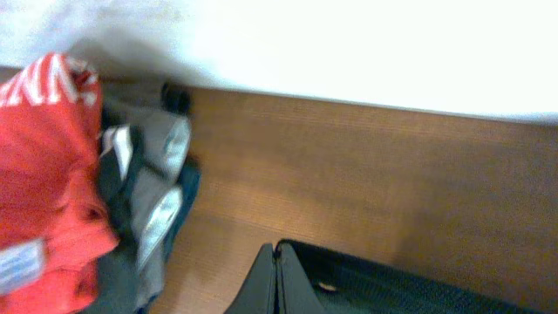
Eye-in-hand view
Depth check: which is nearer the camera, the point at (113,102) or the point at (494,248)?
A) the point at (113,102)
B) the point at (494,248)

B) the point at (494,248)

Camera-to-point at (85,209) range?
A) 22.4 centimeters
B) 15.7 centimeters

A) 22.4 centimeters

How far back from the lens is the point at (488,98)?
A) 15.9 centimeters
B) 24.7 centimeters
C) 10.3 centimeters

B) 24.7 centimeters

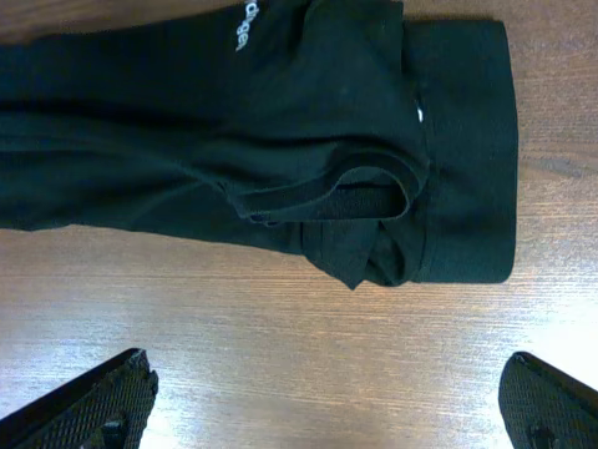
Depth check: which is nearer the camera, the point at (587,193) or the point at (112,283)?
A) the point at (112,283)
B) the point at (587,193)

B) the point at (587,193)

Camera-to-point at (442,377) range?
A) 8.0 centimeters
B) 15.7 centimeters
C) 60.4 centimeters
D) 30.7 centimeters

D) 30.7 centimeters

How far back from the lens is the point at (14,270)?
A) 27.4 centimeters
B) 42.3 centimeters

B) 42.3 centimeters

